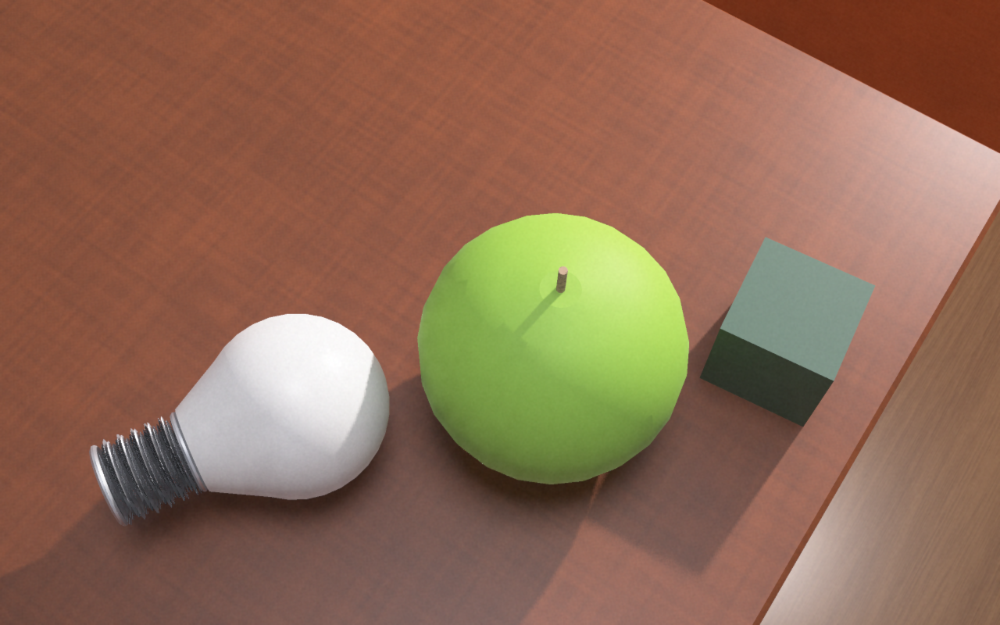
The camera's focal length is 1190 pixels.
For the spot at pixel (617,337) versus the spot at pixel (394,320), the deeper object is the spot at pixel (394,320).
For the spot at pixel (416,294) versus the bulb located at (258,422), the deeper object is the spot at pixel (416,294).
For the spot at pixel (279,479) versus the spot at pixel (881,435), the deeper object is the spot at pixel (881,435).
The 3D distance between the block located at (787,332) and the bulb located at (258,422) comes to 16 cm.
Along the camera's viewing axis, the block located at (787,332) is 36 cm out.
